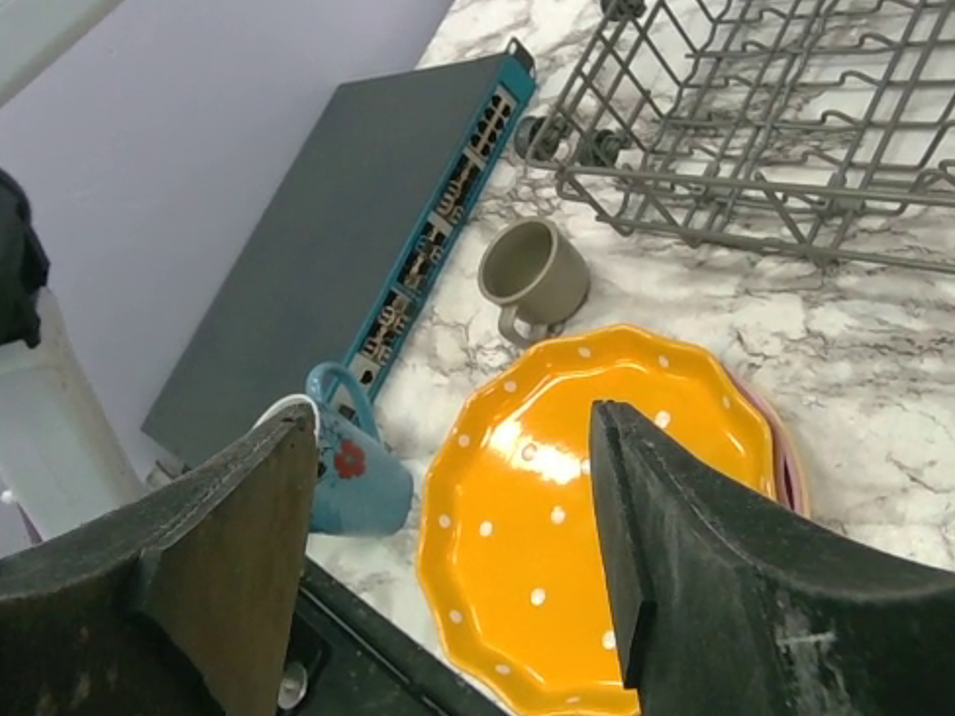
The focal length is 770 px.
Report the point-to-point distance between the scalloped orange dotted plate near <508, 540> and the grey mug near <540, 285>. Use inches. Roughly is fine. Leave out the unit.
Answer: 7
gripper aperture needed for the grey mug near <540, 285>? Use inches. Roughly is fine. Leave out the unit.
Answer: 3
